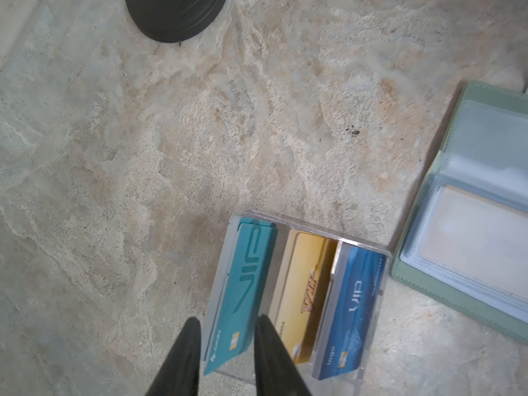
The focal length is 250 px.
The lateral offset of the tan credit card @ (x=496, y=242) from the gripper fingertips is 194 millimeters to the right.
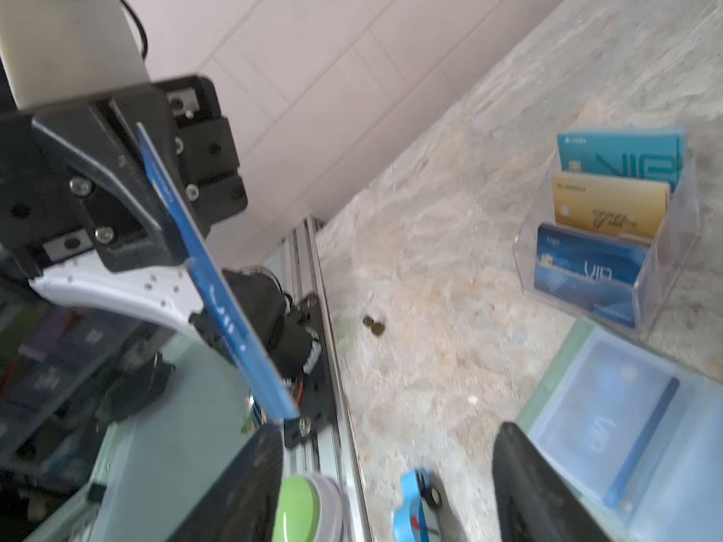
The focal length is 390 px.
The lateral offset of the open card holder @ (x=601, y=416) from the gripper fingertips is 150 millimeters to the right.
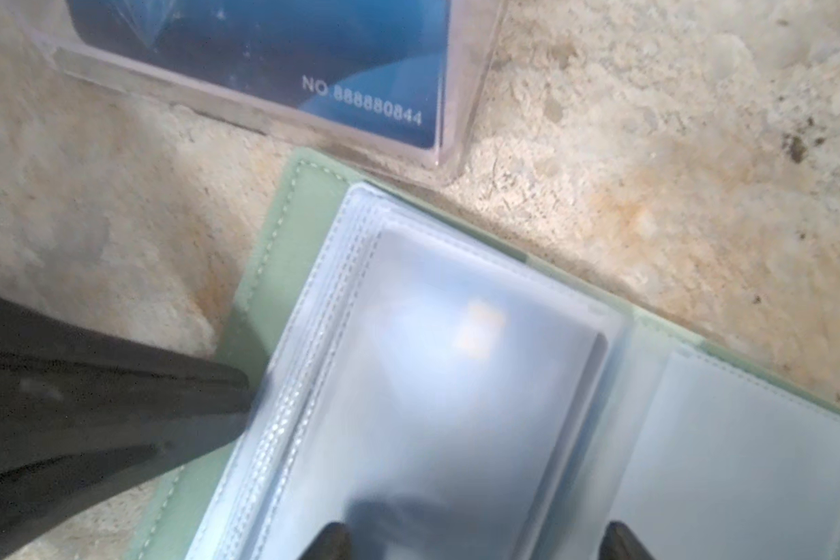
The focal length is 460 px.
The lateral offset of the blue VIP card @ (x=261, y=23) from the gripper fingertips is 39 millimeters to the left.
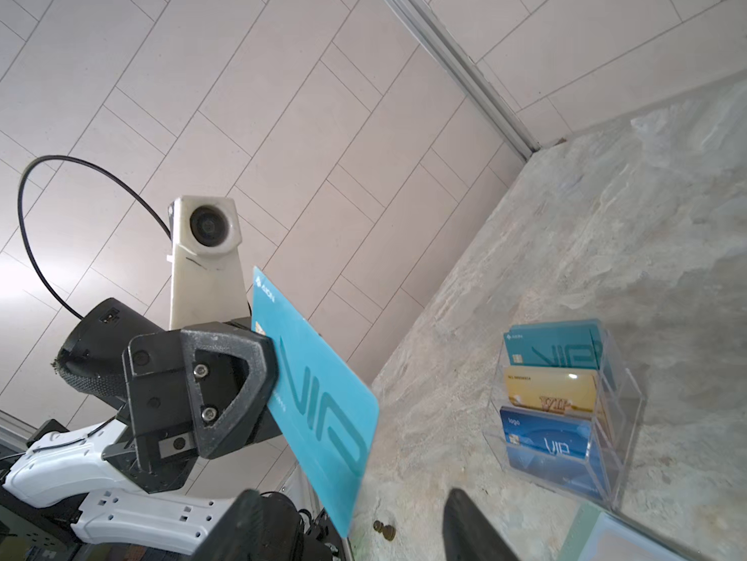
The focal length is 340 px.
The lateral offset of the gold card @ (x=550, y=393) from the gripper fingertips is 185 millimeters to the right.
